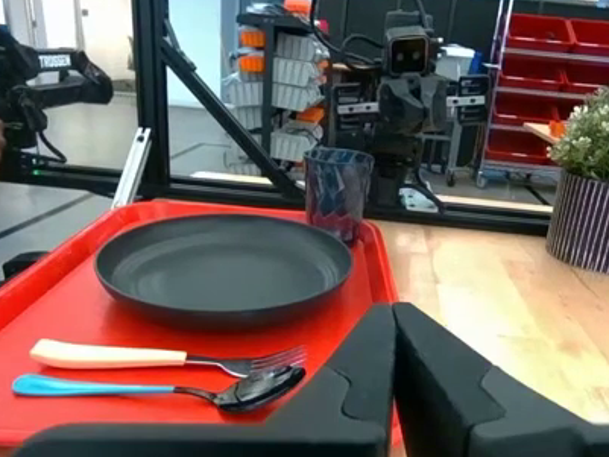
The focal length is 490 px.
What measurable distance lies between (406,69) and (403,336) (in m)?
0.53

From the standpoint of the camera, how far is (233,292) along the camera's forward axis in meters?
0.48

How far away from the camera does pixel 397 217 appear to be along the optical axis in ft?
2.38

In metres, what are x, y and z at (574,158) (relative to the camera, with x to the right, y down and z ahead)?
(0.327, -0.085, 0.567)

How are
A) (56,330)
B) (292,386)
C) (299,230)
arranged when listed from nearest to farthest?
1. (292,386)
2. (56,330)
3. (299,230)

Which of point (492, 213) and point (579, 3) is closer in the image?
point (492, 213)

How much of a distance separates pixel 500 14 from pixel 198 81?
11.837 feet

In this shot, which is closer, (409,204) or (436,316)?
(436,316)

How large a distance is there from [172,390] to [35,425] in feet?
0.27

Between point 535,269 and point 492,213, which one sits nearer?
point 535,269

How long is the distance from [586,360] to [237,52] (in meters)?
2.53

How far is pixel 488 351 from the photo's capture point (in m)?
0.41

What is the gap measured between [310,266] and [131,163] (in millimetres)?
343

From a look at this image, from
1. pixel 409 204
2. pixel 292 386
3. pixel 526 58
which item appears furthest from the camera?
pixel 526 58

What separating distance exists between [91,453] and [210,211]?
684 mm

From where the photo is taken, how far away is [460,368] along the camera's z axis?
70 millimetres

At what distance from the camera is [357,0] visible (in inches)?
138.94

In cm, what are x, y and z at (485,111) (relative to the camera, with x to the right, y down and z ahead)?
(21.5, -13.9, 56.6)

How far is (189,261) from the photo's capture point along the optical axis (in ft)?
1.76

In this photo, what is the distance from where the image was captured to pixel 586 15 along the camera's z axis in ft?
11.61

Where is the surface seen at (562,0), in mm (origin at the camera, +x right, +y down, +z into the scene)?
(1954, -1726, 3560)

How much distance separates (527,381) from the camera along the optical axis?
374 millimetres

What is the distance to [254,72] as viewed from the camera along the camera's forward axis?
260.1 centimetres
